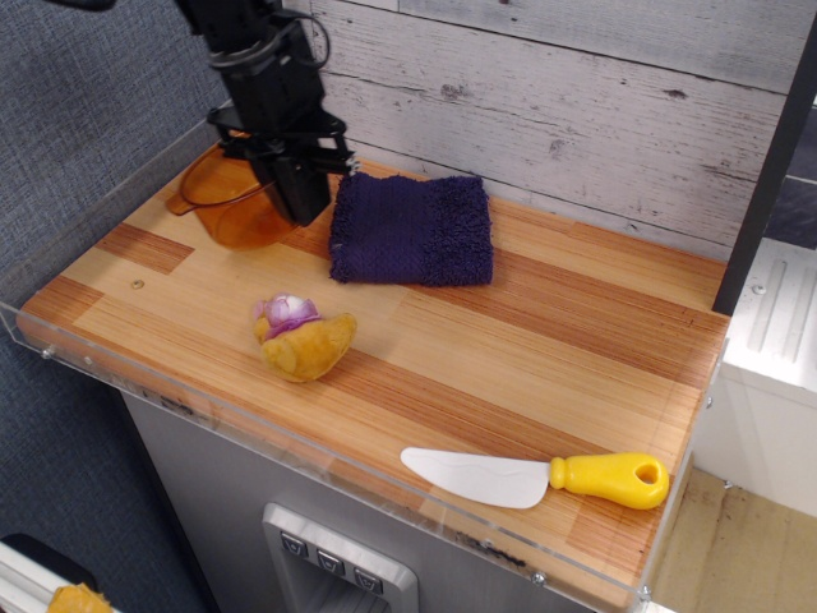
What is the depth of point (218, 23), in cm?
38.8
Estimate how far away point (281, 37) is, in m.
0.410
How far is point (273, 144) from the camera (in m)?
0.452
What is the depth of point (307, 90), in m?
0.435
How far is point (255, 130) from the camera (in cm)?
43.1
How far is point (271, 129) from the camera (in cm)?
42.4
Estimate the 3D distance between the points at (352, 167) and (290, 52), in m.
0.069
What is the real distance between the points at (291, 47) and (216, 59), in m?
0.042
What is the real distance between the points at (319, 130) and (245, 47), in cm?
5.5
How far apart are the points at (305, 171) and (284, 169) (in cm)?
1.2
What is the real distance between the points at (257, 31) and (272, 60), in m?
0.019
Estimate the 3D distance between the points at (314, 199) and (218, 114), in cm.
7.5
